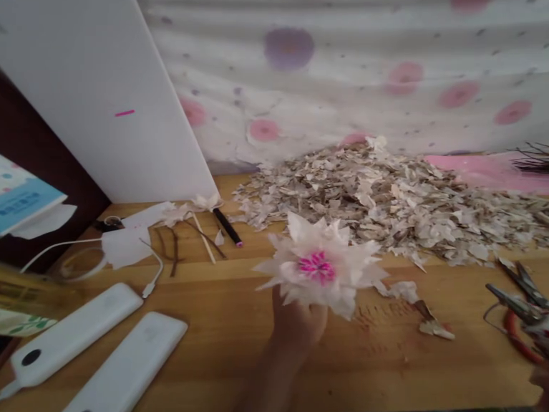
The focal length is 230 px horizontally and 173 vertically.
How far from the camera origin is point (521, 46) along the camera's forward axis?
0.358 meters

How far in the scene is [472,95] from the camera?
0.450 metres

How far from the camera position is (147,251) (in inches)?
19.21

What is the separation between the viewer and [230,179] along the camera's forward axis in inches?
26.30

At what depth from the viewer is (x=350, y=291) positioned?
180mm

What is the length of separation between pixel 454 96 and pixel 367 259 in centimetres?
57.7

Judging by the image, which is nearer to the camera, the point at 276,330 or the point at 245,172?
the point at 276,330

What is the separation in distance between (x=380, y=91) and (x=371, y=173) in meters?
0.242

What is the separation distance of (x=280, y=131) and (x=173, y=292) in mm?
494

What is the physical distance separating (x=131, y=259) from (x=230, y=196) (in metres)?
0.266

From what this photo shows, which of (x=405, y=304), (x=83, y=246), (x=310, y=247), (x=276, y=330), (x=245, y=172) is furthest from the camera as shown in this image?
(x=245, y=172)

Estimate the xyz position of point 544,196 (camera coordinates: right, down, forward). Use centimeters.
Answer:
(58.2, -2.5, 43.9)

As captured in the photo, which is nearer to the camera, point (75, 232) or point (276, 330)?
point (276, 330)

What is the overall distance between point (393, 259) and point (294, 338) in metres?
0.241

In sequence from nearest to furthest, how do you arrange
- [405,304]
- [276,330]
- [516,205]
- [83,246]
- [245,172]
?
1. [276,330]
2. [405,304]
3. [516,205]
4. [83,246]
5. [245,172]

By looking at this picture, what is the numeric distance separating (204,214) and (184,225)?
51 millimetres

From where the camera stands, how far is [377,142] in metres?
0.538

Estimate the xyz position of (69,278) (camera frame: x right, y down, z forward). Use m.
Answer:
(-0.381, 0.177, 0.475)

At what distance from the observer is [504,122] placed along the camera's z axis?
0.511 meters

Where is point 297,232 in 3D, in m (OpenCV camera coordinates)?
(0.020, 0.030, 0.198)

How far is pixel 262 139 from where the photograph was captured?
56.9 cm

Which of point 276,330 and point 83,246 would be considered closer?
point 276,330

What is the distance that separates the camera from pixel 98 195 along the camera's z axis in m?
0.604
